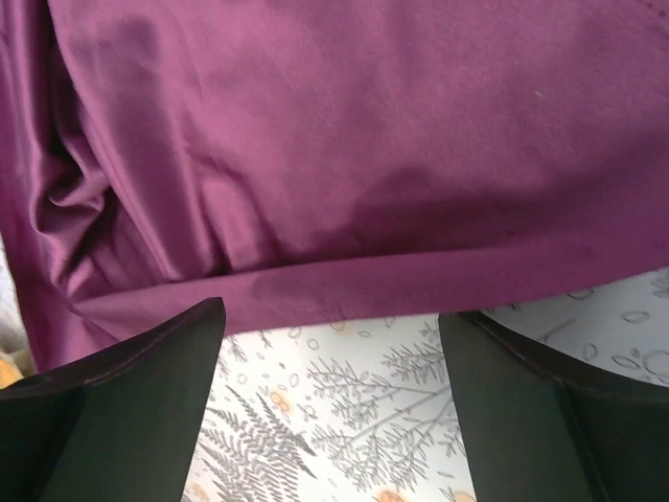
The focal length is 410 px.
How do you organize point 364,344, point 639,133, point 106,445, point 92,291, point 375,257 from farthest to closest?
point 92,291, point 364,344, point 375,257, point 639,133, point 106,445

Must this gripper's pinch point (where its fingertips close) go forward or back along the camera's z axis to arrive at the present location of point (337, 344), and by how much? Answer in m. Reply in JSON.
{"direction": "forward", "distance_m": 0.042}

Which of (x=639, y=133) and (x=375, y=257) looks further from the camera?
(x=375, y=257)

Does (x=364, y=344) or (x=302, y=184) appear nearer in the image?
(x=302, y=184)

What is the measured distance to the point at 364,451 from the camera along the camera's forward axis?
8.15 inches

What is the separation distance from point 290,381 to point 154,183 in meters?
0.122

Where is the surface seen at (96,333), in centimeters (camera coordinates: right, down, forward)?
(-18.0, 5.8, 30.7)

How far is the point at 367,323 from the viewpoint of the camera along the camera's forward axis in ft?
0.580

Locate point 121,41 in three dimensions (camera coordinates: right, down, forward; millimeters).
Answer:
(-93, -93, 177)

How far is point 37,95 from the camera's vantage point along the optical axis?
0.207 m

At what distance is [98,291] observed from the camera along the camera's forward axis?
29.8cm

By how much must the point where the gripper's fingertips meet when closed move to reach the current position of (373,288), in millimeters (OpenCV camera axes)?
(15, -7, -1)

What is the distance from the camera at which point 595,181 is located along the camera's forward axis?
0.109 metres

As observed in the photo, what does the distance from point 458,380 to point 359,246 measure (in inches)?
2.35

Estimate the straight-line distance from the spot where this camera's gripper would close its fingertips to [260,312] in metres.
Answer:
0.044

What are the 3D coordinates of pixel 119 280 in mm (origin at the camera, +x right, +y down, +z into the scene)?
(-151, 18, 287)

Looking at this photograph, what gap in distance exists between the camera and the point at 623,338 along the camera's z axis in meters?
0.122

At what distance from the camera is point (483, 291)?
12.9 cm

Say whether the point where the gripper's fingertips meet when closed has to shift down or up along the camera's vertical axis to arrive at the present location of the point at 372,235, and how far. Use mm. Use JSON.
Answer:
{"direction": "up", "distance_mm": 26}

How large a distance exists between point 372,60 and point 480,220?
0.200ft

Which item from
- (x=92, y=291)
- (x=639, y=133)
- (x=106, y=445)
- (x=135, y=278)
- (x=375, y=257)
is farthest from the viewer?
(x=92, y=291)

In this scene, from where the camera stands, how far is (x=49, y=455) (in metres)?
0.061

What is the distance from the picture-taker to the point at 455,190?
5.07 inches

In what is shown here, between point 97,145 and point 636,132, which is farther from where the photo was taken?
point 97,145

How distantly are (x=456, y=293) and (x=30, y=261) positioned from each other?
0.324 metres

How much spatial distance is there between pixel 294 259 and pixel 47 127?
0.160 metres

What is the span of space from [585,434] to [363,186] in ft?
0.336
